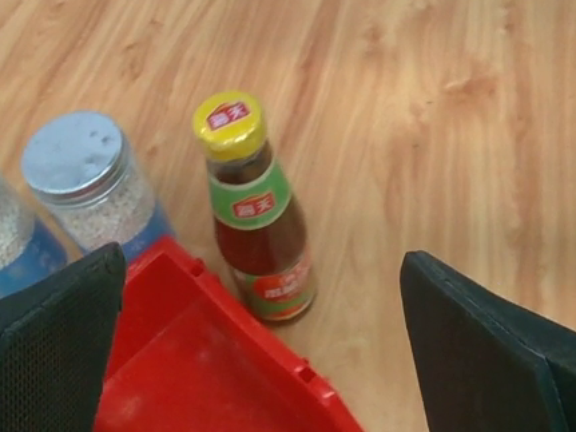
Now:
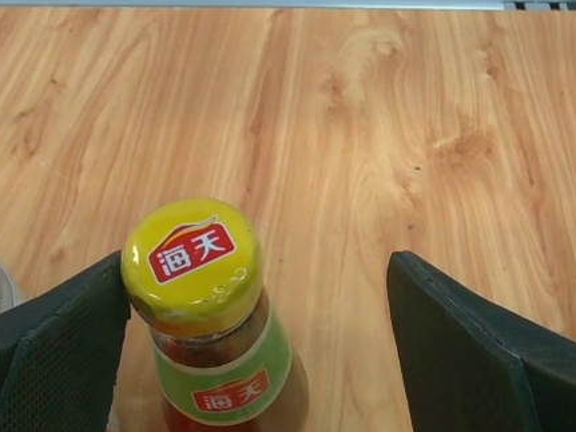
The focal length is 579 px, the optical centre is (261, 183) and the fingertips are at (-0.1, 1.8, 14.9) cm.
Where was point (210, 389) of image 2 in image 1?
[239, 201]
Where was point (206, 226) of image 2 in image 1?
[236, 103]
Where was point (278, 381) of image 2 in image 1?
[282, 203]
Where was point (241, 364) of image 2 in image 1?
[256, 185]
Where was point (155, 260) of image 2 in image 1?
[210, 120]
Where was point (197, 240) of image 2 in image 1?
[231, 109]
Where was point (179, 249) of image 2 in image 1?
[222, 114]
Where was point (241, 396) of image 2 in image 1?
[258, 207]
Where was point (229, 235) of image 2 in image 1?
[247, 107]
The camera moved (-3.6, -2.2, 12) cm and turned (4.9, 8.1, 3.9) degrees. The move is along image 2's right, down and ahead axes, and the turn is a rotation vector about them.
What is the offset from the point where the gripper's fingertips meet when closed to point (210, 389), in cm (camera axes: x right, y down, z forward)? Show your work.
In image 1: (239, 201)
Lens distortion: small
Corrected for the turn = (239, 201) rotated by (-4.9, -8.1, -3.9) degrees = (159, 256)
Parallax in y = 256 − 389 = -133 px
Pixels from centre = 256 − 183 = 73 px
Depth = (focal length × move down − pixels from centre × move ahead) / parallax = (579 × (-2.2) − 73 × 12) / (-133) = (-1273.8 − 876) / (-133) = -2149.8 / (-133) = 16.2 cm
Right of the camera = (x − centre x) × depth / focal length = (210 − 261) × 16.2 / 579 = -1.4 cm
Down from the camera = (y − centre y) × depth / focal length = (389 − 183) × 16.2 / 579 = 5.8 cm
Offset = (right, down, depth) − fingertips = (-1.4, 5.8, 16.2) − (-0.1, 1.8, 14.9) = (-1.3, 4.0, 1.3) cm
If I closed now, would that point be between the fingertips? no
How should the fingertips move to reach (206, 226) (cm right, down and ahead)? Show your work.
In image 1: (236, 103)
Lens distortion: small
Corrected for the turn = (236, 103) rotated by (-4.9, -8.1, -3.9) degrees = (150, 157)
Parallax in y = 157 − 226 = -69 px
Pixels from centre = 157 − 183 = -26 px
Depth = (focal length × move down − pixels from centre × move ahead) / parallax = (579 × (-2.2) − (-26) × 12) / (-69) = (-1273.8 − (-312)) / (-69) = -961.8 / (-69) = 13.9 cm
Right of the camera = (x − centre x) × depth / focal length = (206 − 261) × 13.9 / 579 = -1.3 cm
Down from the camera = (y − centre y) × depth / focal length = (226 − 183) × 13.9 / 579 = 1.0 cm
Offset = (right, down, depth) − fingertips = (-1.3, 1.0, 13.9) − (-0.1, 1.8, 14.9) = (-1.2, -0.8, -1.0) cm
If I closed now, would that point be between the fingertips? maybe
